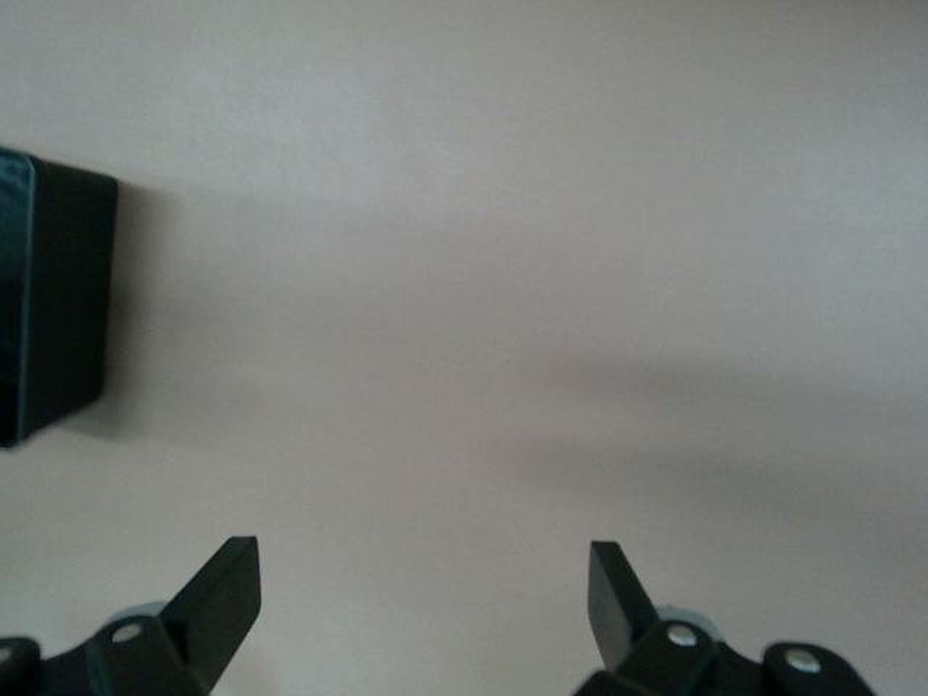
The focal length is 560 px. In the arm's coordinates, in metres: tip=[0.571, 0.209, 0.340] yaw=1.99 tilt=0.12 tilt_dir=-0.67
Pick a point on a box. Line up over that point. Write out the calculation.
Box: pixel (52, 289)
Where the gripper would land: (493, 351)
Error right in the image ≈ -0.350 m
Error up in the image ≈ 0.063 m
Image right, in the arm's axes = (cos(yaw), sin(yaw)) = (cos(1.99), sin(1.99)) = (-0.407, 0.913)
Image up, in the arm's axes = (-sin(yaw), cos(yaw)) = (-0.913, -0.407)
Move = error right × image right + error up × image up = -0.350 × (-0.407, 0.913) + 0.063 × (-0.913, -0.407) = (0.085, -0.345) m
Target = tip + move = (0.571, 0.209) + (0.085, -0.345) = (0.656, -0.136) m
Length of the move = √(0.085² + (-0.345)²) = 0.355 m
Lined up already (within 0.02 m)? 0.355 ≥ 0.02, so no
